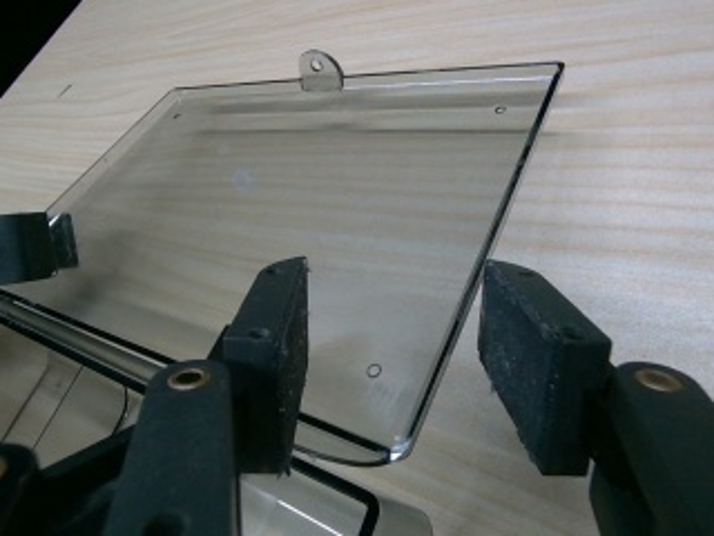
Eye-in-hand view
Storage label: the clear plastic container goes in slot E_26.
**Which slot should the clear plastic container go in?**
It should go in slot E_26.

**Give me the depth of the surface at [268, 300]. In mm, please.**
85 mm

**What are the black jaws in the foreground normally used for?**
They are normally used for gripping and picking up objects.

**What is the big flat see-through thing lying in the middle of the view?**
It looks like a transparent plastic lid, opened out flat.

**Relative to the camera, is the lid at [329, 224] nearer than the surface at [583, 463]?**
no

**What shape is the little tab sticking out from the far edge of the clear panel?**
It is a small tab with a rounded end and a hole in it.

